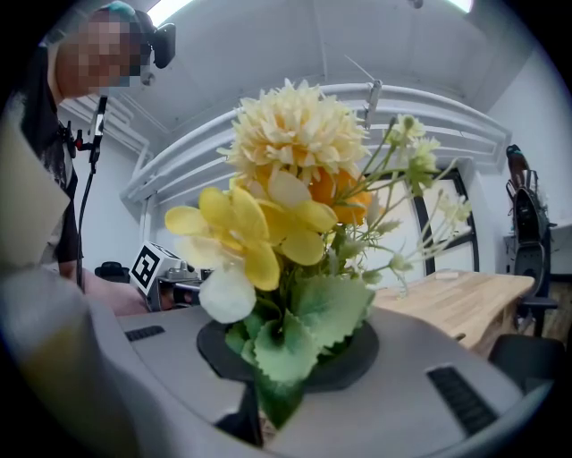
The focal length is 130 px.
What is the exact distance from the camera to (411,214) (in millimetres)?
1152

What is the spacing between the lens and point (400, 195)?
1.211 metres

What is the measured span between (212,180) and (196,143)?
561 millimetres

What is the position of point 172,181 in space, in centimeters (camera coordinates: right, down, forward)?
(-133.1, -50.9, 124.4)

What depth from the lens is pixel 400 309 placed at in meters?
0.492

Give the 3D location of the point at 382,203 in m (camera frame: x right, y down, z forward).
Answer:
(1.000, -0.227, 1.242)

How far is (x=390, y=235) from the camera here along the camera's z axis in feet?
3.882

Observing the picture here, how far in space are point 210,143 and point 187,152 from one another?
27.4 cm

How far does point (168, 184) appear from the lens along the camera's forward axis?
4.524 feet

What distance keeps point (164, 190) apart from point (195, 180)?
577 mm

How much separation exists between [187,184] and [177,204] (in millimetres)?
310

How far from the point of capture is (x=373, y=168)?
1.138 m

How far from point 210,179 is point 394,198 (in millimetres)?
2108

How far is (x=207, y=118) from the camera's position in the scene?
4.771 ft

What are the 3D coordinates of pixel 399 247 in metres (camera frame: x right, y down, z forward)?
(1.133, 0.228, 1.140)

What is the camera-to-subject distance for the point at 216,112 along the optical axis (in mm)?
1407

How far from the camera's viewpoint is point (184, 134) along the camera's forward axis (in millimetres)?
1596
